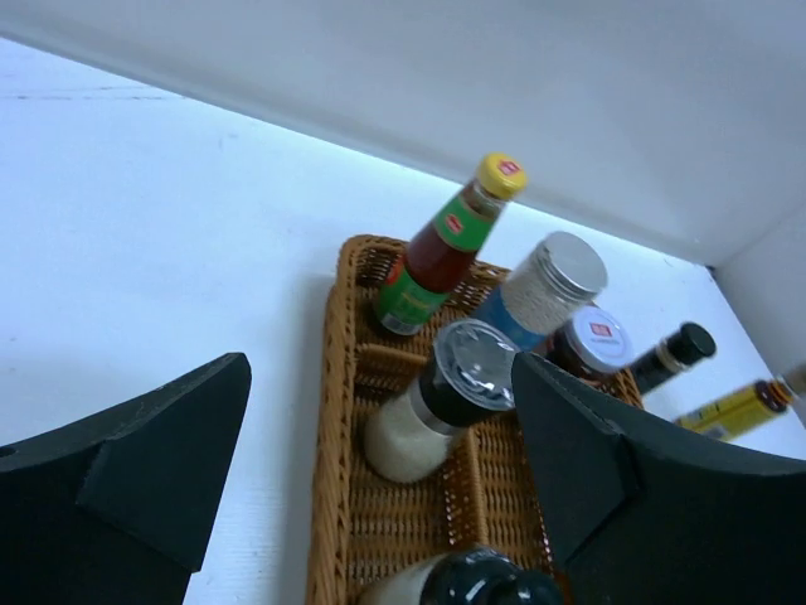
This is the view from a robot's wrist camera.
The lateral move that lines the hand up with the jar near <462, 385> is 43 mm right.
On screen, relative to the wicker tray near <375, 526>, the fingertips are higher.
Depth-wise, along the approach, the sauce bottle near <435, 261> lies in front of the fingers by 177 mm.
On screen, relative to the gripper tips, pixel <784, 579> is lower.
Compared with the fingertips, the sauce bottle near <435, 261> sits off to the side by 35 mm right.
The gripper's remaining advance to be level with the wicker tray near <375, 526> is 18 mm.
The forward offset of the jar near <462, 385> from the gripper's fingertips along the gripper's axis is 60 mm.
